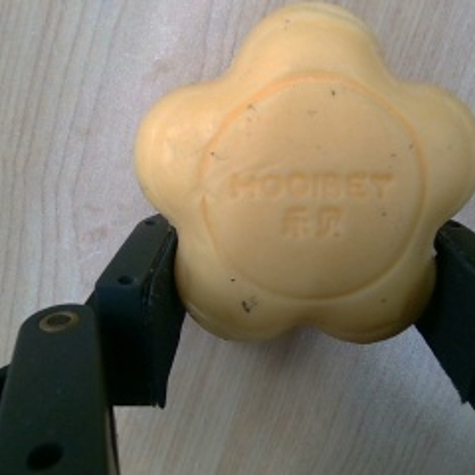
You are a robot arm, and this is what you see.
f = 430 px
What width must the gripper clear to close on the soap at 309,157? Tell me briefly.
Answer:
Just about 5 centimetres.
